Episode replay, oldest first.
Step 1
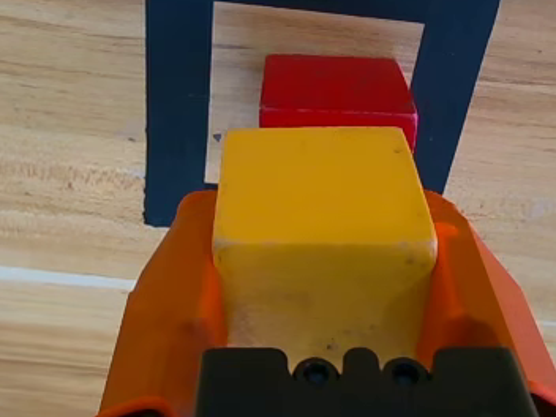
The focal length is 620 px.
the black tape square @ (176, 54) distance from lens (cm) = 19
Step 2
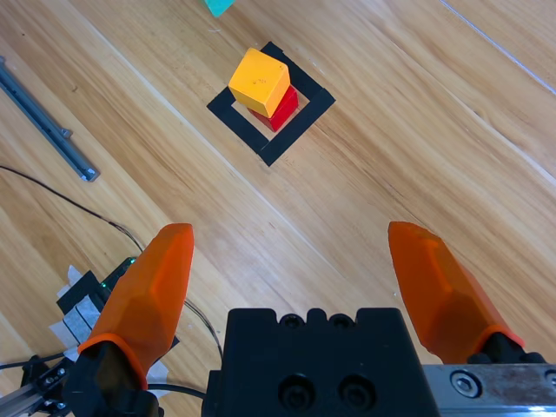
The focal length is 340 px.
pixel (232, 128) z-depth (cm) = 38
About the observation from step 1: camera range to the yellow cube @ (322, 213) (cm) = 12
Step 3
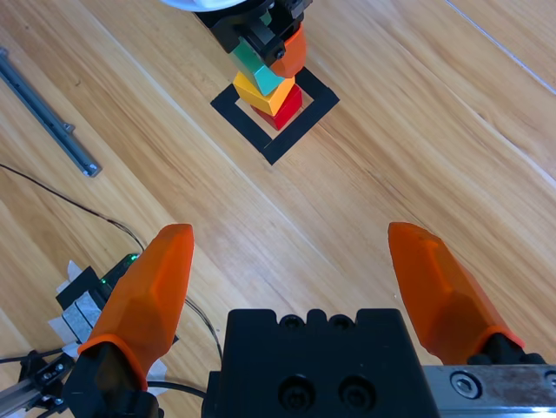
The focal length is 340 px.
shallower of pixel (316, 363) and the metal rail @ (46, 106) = pixel (316, 363)
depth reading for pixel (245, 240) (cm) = 37
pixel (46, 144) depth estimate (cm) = 40
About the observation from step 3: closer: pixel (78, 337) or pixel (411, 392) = pixel (411, 392)
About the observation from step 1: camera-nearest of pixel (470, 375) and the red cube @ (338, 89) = pixel (470, 375)
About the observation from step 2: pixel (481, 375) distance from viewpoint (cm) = 8
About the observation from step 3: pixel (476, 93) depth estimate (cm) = 35
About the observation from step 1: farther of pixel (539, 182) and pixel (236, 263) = pixel (539, 182)
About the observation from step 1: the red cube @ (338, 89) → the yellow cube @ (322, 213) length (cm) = 5
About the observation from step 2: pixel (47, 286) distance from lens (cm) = 39
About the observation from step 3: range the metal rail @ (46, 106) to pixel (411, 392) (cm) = 48
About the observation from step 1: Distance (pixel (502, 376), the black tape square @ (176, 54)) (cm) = 14
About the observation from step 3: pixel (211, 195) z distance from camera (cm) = 38
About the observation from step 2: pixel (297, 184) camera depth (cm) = 37
